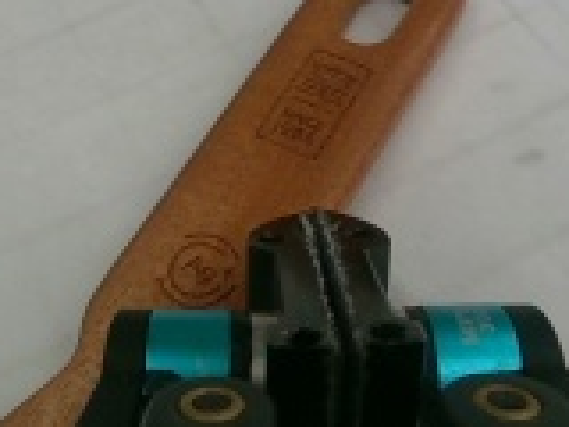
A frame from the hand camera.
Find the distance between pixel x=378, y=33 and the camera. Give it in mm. That's 138 mm.
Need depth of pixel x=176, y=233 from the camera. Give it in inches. Estimated at 3.9 in.
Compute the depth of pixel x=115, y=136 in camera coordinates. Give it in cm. Pixel x=115, y=136 sits about 12.8 cm away.
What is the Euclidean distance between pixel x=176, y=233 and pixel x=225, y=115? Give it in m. It's about 0.023 m.
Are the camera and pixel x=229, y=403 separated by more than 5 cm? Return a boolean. True
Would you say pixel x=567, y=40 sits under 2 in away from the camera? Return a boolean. False
